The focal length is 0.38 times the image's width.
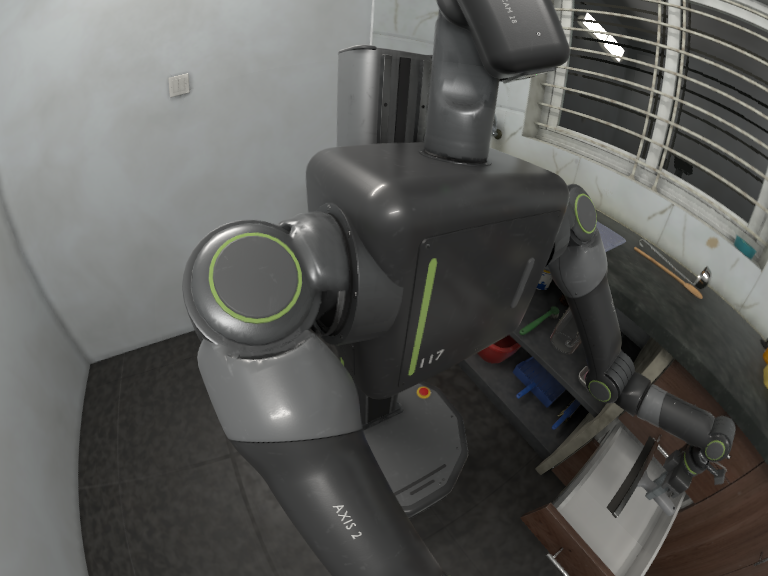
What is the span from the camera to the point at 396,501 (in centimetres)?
18.5

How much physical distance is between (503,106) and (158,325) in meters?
2.174

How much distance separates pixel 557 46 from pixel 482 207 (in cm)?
14.9

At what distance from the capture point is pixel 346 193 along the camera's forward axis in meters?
0.218

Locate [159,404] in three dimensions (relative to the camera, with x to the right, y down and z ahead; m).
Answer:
(-1.068, 0.554, 1.022)

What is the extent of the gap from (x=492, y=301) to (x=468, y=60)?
0.261 m

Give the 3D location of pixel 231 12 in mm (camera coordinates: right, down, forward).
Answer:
(-602, -1087, 666)

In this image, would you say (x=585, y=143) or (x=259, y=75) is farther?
(x=585, y=143)

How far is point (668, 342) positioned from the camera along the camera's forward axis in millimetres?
416

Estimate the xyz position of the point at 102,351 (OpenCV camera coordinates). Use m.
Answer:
(-1.646, 0.371, 1.111)

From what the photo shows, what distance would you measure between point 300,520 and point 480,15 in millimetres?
380

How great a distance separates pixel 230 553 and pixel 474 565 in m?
0.838

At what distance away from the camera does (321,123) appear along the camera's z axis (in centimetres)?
117.4

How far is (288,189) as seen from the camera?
1288mm

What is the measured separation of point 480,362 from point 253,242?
1293 millimetres

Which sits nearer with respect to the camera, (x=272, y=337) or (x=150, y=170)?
(x=272, y=337)

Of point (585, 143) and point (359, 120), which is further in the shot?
point (585, 143)

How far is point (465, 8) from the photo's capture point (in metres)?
0.144

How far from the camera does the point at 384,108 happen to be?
32.2 cm

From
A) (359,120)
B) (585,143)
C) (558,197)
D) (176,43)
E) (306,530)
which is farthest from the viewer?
(585,143)

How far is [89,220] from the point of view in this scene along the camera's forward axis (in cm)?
79.9

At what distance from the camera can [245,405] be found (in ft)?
0.497

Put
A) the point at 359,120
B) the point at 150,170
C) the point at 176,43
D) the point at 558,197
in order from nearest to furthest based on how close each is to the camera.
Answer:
the point at 558,197, the point at 359,120, the point at 176,43, the point at 150,170
